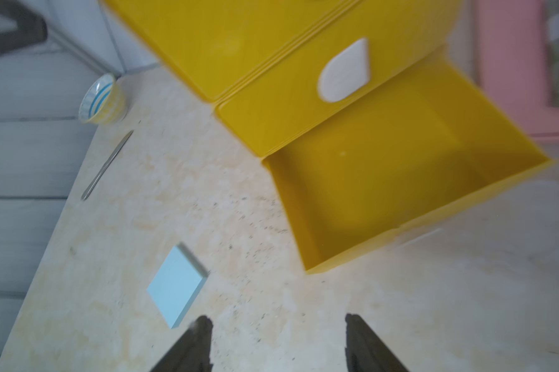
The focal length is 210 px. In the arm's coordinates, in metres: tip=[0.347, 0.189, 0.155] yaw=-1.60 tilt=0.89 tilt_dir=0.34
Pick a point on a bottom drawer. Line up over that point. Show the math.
Bottom drawer: pixel (420, 150)
Going straight down, the gripper lands at: (337, 296)
Error right in the image ≈ 0.098 m
Error up in the image ≈ 0.136 m
Image right, in the arm's axes = (cos(yaw), sin(yaw)) = (cos(-1.60), sin(-1.60)) = (-0.029, -1.000)
Image up, in the arm's axes = (-sin(yaw), cos(yaw)) = (1.000, -0.029)
Move = error right × image right + error up × image up = 0.098 × (-0.029, -1.000) + 0.136 × (1.000, -0.029) = (0.133, -0.102) m
New position = tip + move = (0.347, 0.189) + (0.133, -0.102) = (0.480, 0.087) m
Distance to move = √(0.133² + (-0.102)²) = 0.168 m
Lined up before moving (within 0.02 m)? 0.168 ≥ 0.02, so no
